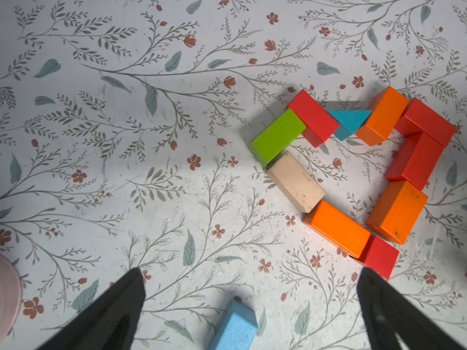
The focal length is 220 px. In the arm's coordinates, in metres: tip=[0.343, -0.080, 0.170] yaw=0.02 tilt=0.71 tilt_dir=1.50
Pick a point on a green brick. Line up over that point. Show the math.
Green brick: pixel (270, 143)
Going straight down, the gripper lands at: (238, 237)
Gap right in the image: about 0.033 m
Gap up in the image: about 0.093 m
Image right, in the arm's axes = (cos(yaw), sin(yaw)) = (cos(0.02), sin(0.02)) = (1.000, 0.020)
Image up, in the arm's axes = (-sin(yaw), cos(yaw)) = (-0.020, 1.000)
Move = gap right * image right + gap up * image up = 0.033 * (1.000, 0.020) + 0.093 * (-0.020, 1.000) = (0.031, 0.094) m
Target = tip + move = (0.343, -0.080) + (0.031, 0.094) = (0.374, 0.014) m
Length of the move = sqrt(0.031^2 + 0.094^2) = 0.099 m
Lined up before the move (within 0.02 m)? 0.099 >= 0.02, so no
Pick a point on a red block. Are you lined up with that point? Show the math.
Red block: pixel (322, 125)
Going straight down, the gripper lands at: (238, 237)
Gap right in the image: about 0.093 m
Gap up in the image: about 0.114 m
Image right, in the arm's axes = (cos(yaw), sin(yaw)) = (cos(0.02), sin(0.02)) = (1.000, 0.020)
Image up, in the arm's axes = (-sin(yaw), cos(yaw)) = (-0.020, 1.000)
Move = gap right * image right + gap up * image up = 0.093 * (1.000, 0.020) + 0.114 * (-0.020, 1.000) = (0.091, 0.116) m
Target = tip + move = (0.343, -0.080) + (0.091, 0.116) = (0.434, 0.036) m
Length of the move = sqrt(0.091^2 + 0.116^2) = 0.147 m
Lined up (within 0.02 m)? 0.147 >= 0.02, so no
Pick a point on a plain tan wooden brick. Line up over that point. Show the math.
Plain tan wooden brick: pixel (296, 183)
Going straight down, the gripper lands at: (238, 237)
Gap right in the image: about 0.060 m
Gap up in the image: about 0.053 m
Image right, in the arm's axes = (cos(yaw), sin(yaw)) = (cos(0.02), sin(0.02)) = (1.000, 0.020)
Image up, in the arm's axes = (-sin(yaw), cos(yaw)) = (-0.020, 1.000)
Move = gap right * image right + gap up * image up = 0.060 * (1.000, 0.020) + 0.053 * (-0.020, 1.000) = (0.059, 0.054) m
Target = tip + move = (0.343, -0.080) + (0.059, 0.054) = (0.402, -0.026) m
Length of the move = sqrt(0.059^2 + 0.054^2) = 0.080 m
Lined up before the move (within 0.02 m)? 0.080 >= 0.02, so no
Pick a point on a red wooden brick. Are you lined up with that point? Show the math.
Red wooden brick: pixel (420, 152)
Going straight down, the gripper lands at: (238, 237)
Gap right in the image: about 0.205 m
Gap up in the image: about 0.087 m
Image right, in the arm's axes = (cos(yaw), sin(yaw)) = (cos(0.02), sin(0.02)) = (1.000, 0.020)
Image up, in the arm's axes = (-sin(yaw), cos(yaw)) = (-0.020, 1.000)
Move = gap right * image right + gap up * image up = 0.205 * (1.000, 0.020) + 0.087 * (-0.020, 1.000) = (0.203, 0.091) m
Target = tip + move = (0.343, -0.080) + (0.203, 0.091) = (0.546, 0.011) m
Length of the move = sqrt(0.203^2 + 0.091^2) = 0.222 m
Lined up (within 0.02 m)? 0.222 >= 0.02, so no
